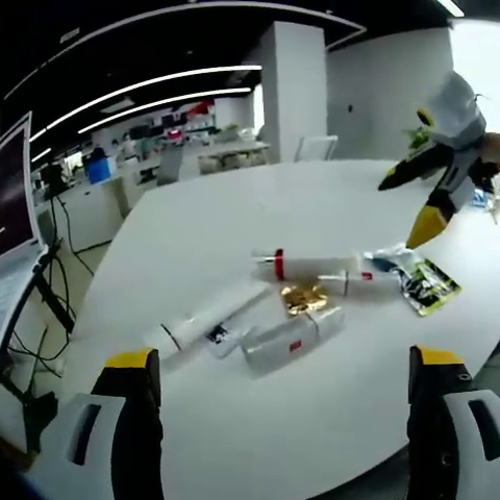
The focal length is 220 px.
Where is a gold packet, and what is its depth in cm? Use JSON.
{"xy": [302, 297], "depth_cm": 30.0}
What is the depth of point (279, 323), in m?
0.269
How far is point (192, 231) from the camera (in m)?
0.495
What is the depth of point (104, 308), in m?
0.285
